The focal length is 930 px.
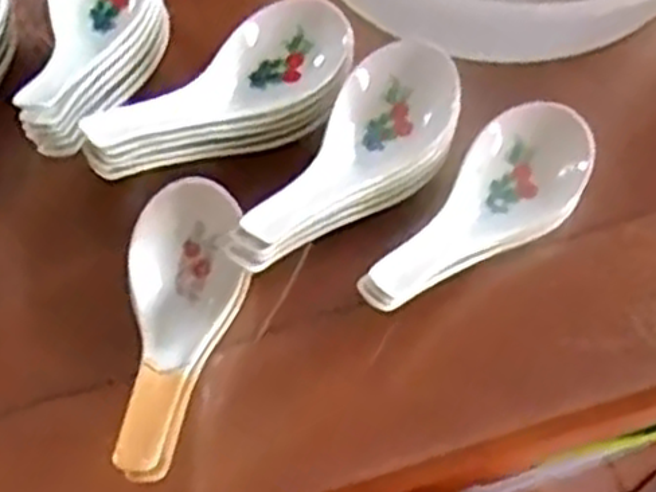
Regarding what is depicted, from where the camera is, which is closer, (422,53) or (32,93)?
(32,93)

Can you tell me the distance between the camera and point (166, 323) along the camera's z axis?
0.364 metres

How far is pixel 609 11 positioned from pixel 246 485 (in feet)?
0.836

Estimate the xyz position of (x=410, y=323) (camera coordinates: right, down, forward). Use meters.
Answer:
(0.035, 0.033, 0.394)

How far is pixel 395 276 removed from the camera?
1.092 feet

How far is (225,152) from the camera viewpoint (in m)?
0.386

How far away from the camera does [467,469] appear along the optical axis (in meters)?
0.363

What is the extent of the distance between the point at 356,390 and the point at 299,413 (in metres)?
0.026

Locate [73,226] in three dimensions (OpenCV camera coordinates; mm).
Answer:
(-109, -8, 398)

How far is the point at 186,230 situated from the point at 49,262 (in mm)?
64

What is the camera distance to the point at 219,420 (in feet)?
1.237

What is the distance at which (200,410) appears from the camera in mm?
377

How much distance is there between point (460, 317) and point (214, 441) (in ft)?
0.379

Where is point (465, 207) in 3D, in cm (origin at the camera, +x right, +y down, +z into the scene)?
(5.6, -1.6, 37.7)

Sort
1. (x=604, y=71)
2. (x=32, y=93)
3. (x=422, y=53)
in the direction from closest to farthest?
(x=32, y=93), (x=422, y=53), (x=604, y=71)

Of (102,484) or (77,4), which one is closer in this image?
(102,484)

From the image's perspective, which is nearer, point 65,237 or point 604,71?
point 65,237

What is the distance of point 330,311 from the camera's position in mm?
389

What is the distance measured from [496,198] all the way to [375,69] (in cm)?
7.5

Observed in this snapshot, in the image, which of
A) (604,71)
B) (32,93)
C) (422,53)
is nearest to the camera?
(32,93)

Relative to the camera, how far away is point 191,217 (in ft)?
1.252

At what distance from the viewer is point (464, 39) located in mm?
421

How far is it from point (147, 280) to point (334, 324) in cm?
7.9
